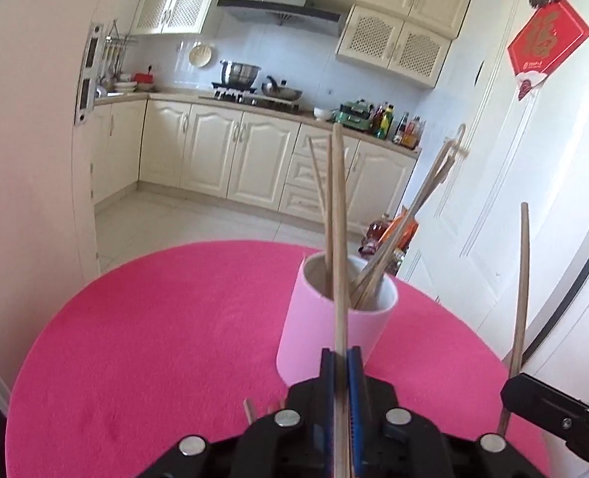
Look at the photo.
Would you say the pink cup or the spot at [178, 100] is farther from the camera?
The spot at [178, 100]
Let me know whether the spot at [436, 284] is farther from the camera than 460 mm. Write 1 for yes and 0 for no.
1
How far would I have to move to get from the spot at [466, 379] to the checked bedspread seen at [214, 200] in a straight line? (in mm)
I can't find the checked bedspread in this picture.
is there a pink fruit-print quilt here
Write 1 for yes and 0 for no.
0
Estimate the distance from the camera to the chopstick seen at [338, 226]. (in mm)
About 160 mm
